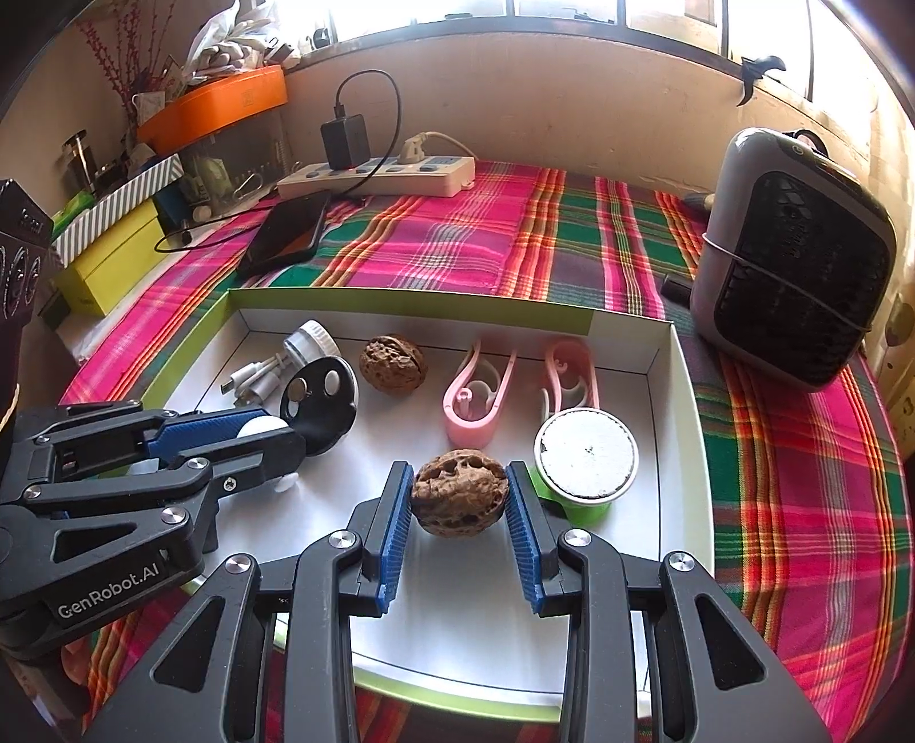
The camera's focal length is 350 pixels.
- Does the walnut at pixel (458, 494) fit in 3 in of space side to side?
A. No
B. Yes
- B
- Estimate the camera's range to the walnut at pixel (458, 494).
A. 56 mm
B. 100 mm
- B
